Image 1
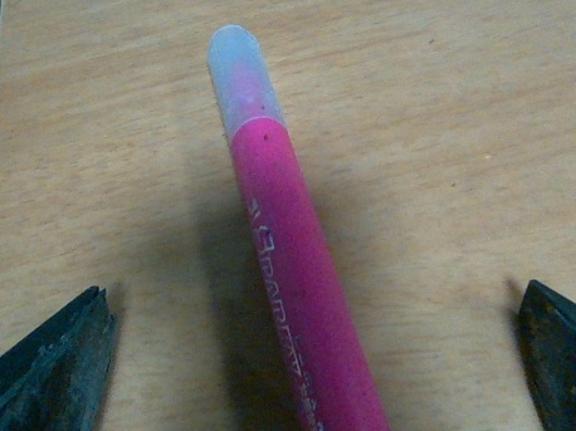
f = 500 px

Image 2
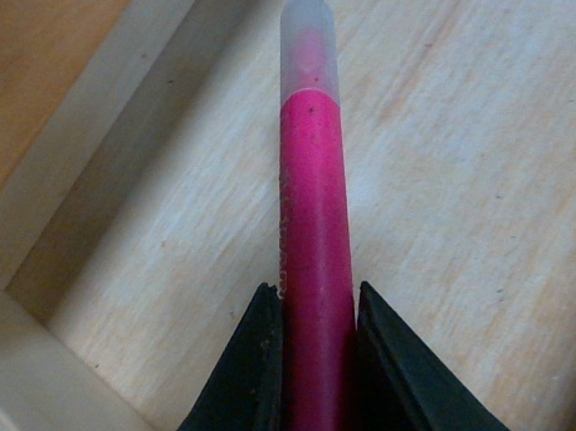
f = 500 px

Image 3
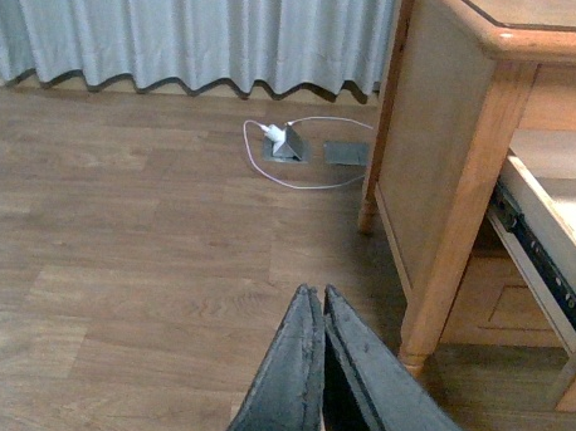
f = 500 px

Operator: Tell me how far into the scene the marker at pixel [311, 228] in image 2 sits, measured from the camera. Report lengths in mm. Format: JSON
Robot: {"value_mm": 100}
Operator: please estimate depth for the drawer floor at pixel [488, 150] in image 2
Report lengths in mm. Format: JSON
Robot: {"value_mm": 215}
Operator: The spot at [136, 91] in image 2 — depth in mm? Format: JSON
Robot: {"value_mm": 266}
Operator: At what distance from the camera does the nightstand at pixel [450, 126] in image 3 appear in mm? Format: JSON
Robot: {"value_mm": 536}
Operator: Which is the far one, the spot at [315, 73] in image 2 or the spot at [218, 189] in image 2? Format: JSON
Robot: {"value": "spot at [218, 189] in image 2"}
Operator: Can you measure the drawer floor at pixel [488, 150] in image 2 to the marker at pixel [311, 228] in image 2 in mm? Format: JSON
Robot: {"value_mm": 143}
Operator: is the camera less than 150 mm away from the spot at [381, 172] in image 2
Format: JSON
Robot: {"value": false}
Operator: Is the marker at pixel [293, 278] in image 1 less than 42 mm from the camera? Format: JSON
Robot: {"value": false}
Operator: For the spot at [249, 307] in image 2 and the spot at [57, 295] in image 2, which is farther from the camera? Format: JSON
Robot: {"value": "spot at [57, 295] in image 2"}
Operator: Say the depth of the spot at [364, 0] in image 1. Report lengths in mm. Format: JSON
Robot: {"value_mm": 155}
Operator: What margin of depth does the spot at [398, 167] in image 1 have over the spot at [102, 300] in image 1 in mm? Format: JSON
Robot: {"value_mm": 28}
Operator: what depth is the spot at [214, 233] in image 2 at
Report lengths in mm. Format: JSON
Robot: {"value_mm": 232}
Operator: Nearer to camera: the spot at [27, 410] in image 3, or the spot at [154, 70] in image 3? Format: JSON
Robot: {"value": "spot at [27, 410] in image 3"}
